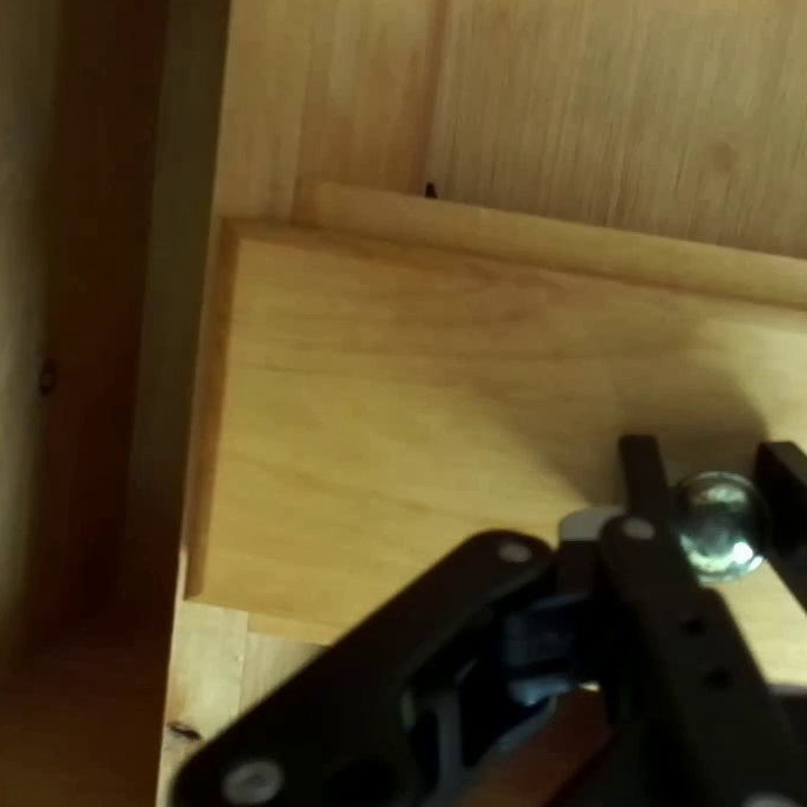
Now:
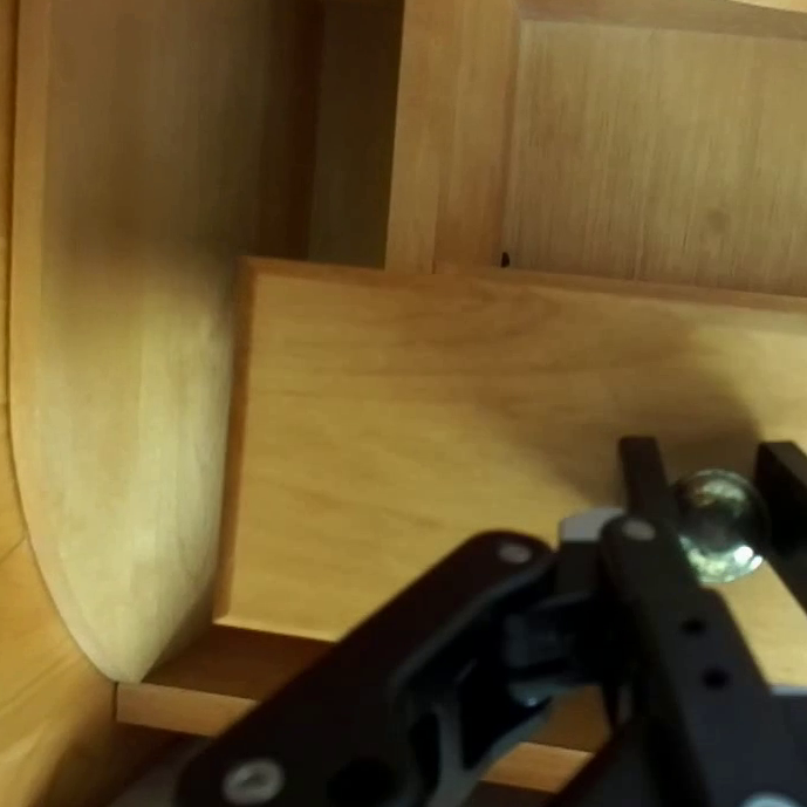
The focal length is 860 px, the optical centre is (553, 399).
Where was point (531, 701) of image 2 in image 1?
on the gripper
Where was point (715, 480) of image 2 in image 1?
moved
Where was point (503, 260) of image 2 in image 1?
[427, 191]
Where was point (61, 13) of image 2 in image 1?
out of view
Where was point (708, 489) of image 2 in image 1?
moved
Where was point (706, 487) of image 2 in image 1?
moved
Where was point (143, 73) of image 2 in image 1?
out of view
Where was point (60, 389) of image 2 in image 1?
out of view
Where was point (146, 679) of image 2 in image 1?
out of view
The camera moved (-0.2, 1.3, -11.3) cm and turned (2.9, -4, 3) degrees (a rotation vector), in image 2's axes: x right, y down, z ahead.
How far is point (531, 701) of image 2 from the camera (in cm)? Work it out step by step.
Same point in image 1: it moves with the camera, so can't triangulate
Depth by eye ≈ 12.2 cm
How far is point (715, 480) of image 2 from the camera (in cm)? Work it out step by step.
Same point in image 1: it moved, so can't triangulate
Depth by eye ≈ 15.4 cm
